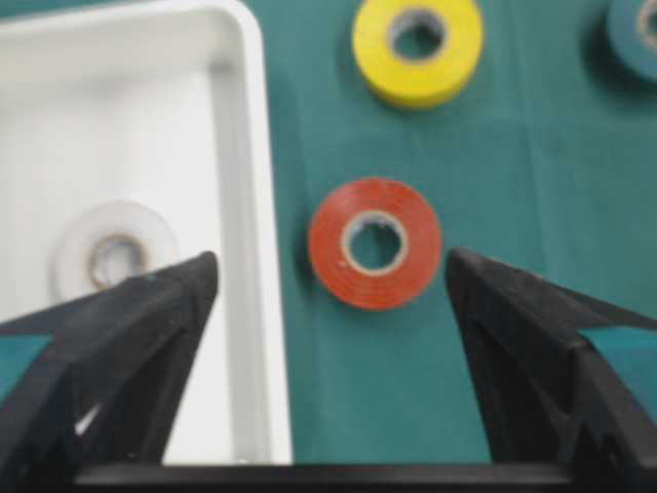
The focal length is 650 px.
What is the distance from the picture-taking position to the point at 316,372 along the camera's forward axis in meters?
0.38

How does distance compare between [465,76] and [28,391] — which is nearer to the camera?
[28,391]

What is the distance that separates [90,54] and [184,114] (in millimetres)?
68

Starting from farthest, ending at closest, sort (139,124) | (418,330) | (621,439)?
(139,124), (418,330), (621,439)

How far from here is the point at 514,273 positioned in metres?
0.14

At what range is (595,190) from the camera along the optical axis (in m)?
0.38

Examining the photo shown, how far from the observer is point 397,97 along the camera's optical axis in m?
0.38

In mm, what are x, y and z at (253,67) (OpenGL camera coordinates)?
(-38, 98, -367)

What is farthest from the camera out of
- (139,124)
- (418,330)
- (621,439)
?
(139,124)

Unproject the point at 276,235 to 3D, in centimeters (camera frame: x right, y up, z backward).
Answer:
(-2.6, 0.3, -39.3)

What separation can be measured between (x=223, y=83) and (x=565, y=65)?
20.8 cm

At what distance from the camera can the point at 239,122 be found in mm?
402

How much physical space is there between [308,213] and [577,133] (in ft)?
0.54

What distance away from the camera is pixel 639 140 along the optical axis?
0.38 m

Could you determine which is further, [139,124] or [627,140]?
[139,124]

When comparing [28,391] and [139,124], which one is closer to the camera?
[28,391]

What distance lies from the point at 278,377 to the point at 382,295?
0.07 metres

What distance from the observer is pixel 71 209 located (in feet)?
1.35

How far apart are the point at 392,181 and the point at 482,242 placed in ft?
0.21

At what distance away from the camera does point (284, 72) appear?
408mm

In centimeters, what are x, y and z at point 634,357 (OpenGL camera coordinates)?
(4.5, -1.7, -9.2)

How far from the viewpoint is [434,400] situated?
0.37 meters

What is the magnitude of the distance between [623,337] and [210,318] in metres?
0.31
